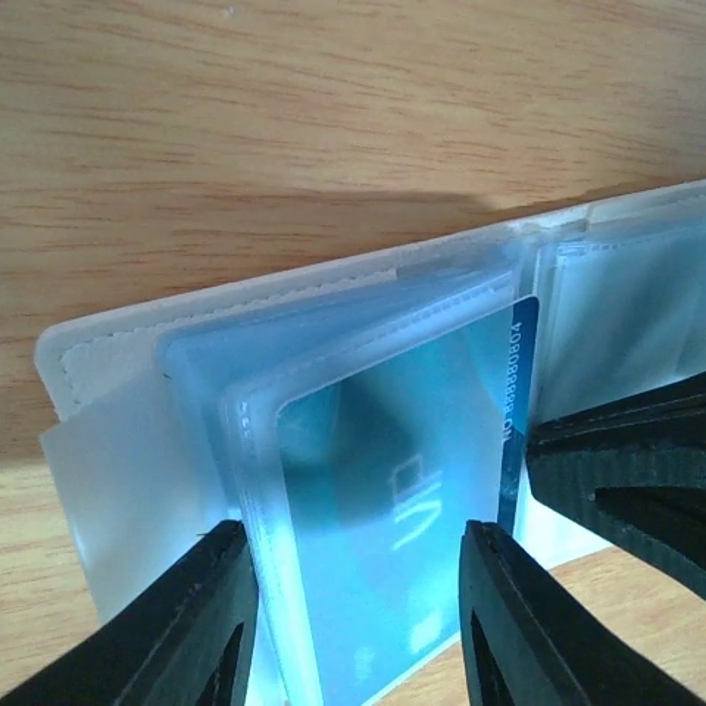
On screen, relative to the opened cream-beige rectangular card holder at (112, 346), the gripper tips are lower.
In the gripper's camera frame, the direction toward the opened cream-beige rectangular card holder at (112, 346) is up.
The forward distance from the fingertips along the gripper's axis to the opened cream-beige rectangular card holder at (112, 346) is 10 mm.
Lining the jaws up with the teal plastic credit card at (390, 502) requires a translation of 5 mm right and 2 mm up.
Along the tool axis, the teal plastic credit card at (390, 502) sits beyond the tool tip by 10 mm.
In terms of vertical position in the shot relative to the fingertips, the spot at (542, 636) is further down.
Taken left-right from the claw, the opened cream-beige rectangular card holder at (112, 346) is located 39 mm left.
